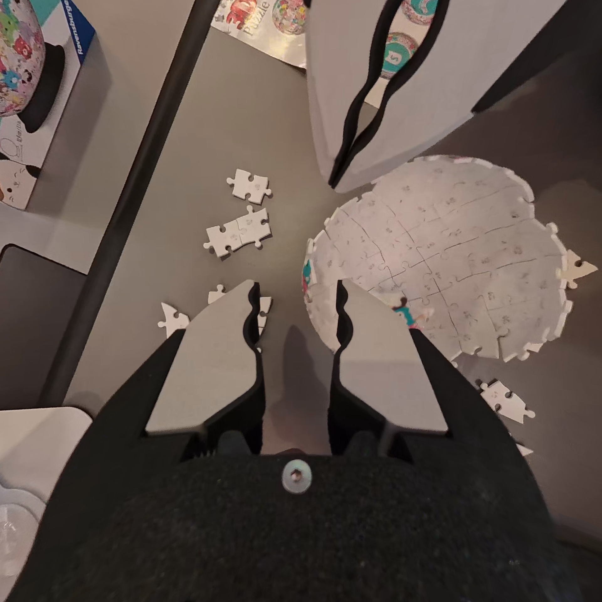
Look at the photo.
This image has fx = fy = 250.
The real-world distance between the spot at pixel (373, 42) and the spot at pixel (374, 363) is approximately 0.10 metres.
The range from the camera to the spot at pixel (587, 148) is 0.21 metres.
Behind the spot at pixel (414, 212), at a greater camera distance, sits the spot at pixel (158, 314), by 0.06 metres.
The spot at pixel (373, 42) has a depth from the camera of 0.07 metres.
